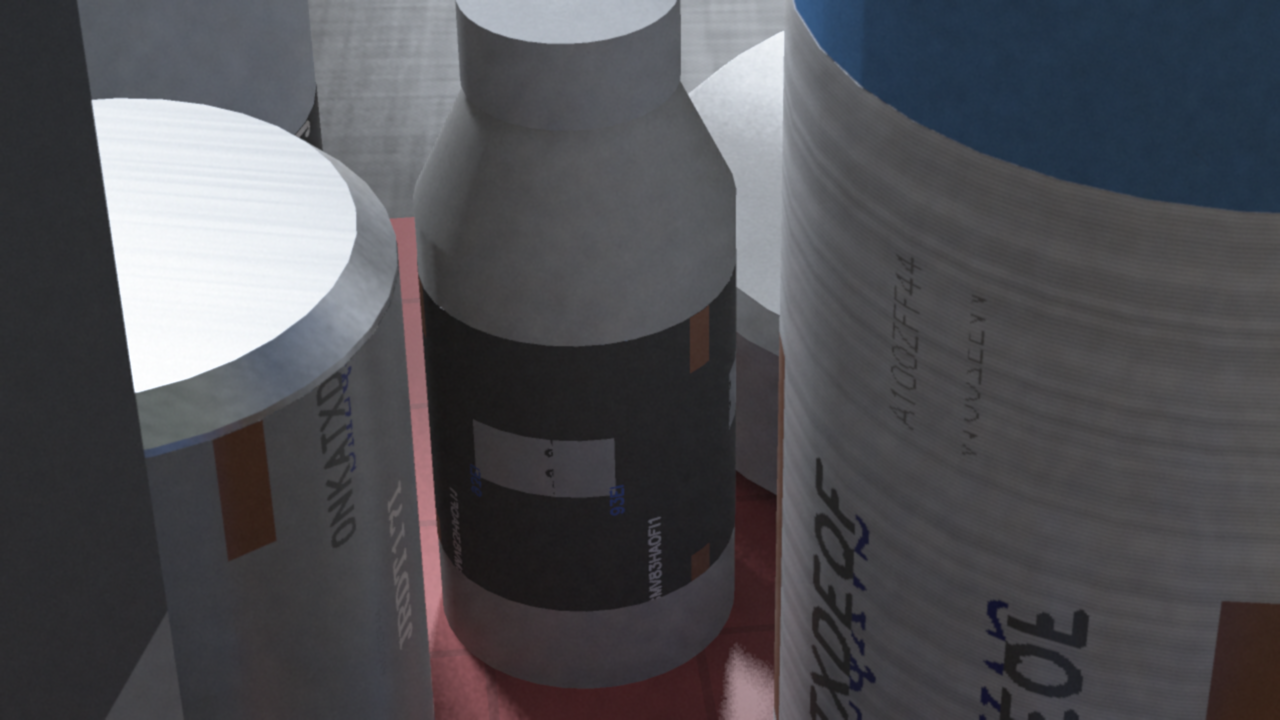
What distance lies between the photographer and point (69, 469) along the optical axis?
22.5 centimetres

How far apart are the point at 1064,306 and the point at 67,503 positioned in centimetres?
8.7

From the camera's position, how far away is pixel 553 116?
0.371m

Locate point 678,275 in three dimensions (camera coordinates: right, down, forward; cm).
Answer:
(0.5, -1.1, 38.2)

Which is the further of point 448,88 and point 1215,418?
point 448,88

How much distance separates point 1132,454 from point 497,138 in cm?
14.4

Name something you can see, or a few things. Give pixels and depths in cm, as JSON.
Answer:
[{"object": "bottle", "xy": [579, 345], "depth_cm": 38.3}]

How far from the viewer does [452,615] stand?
0.427 metres

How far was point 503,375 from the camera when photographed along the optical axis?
38.8 centimetres

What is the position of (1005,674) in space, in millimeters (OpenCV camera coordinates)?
(35, 30, 274)

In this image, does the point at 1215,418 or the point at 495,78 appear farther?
the point at 495,78

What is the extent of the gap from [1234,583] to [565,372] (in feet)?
0.470

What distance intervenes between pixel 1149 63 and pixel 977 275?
0.095 feet

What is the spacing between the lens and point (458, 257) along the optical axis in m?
0.382

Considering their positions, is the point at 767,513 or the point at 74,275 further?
the point at 767,513

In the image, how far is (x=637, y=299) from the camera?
0.380m

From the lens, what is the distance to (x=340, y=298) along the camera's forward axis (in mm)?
288

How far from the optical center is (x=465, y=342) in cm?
38.9
